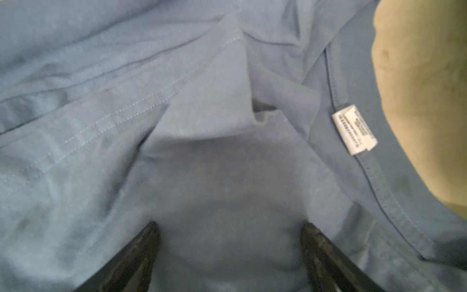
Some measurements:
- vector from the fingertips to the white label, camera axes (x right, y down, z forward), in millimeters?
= [80, -53, 6]
